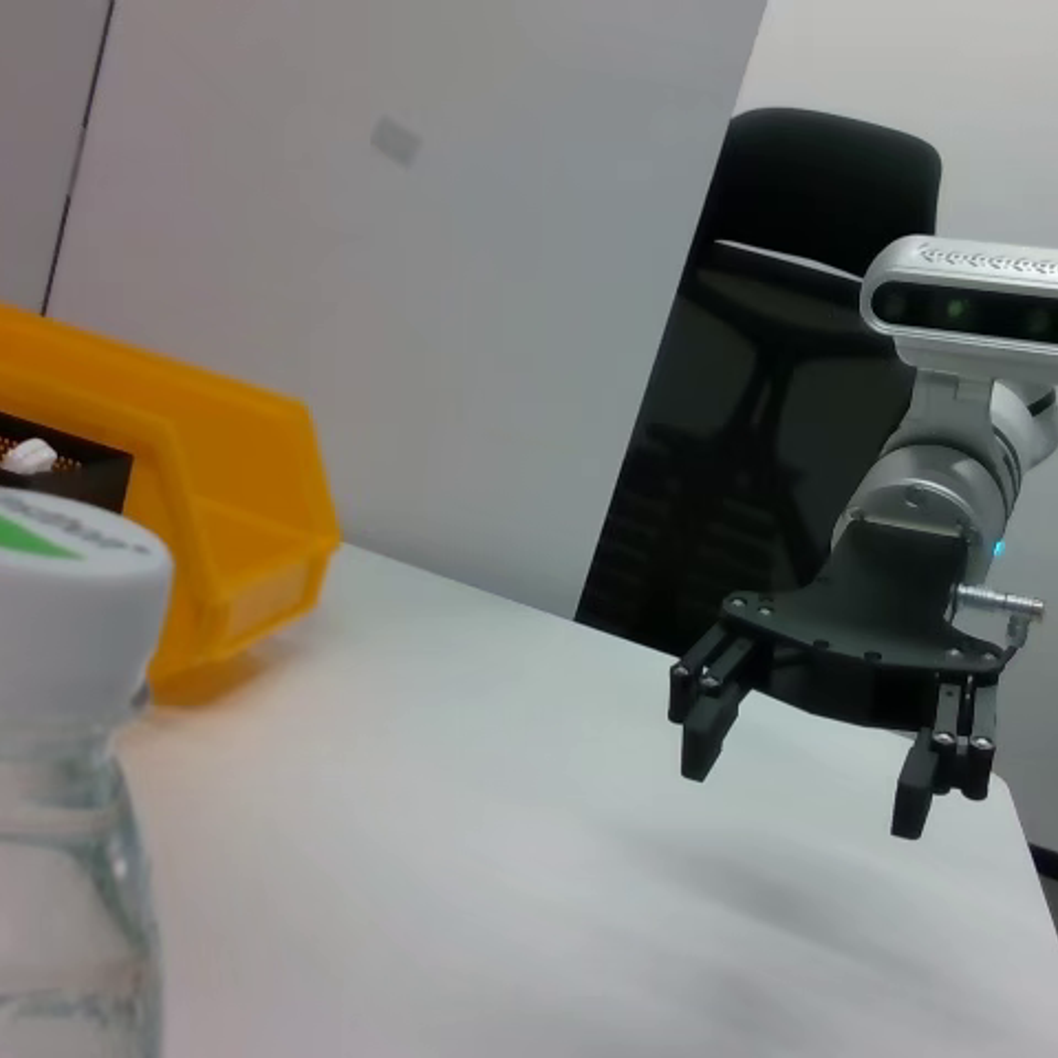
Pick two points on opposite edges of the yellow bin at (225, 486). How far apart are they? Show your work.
Actual size ≈ 20.8 cm
Edge pixels: (12, 309), (297, 616)
Apparent size = √((297 − 12)² + (616 − 309)²) = 419 px
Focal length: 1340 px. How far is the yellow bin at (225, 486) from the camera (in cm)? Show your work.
Distance = focal length × actual size ÷ apparent size = 1340 × 20.8 ÷ 419 = 66.5 cm
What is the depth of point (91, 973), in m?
0.169
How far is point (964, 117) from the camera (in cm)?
239.0
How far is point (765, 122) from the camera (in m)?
1.740
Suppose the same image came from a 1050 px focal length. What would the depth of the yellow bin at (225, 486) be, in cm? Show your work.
Distance = focal length × actual size ÷ apparent size = 1050 × 20.8 ÷ 419 = 52.1 cm
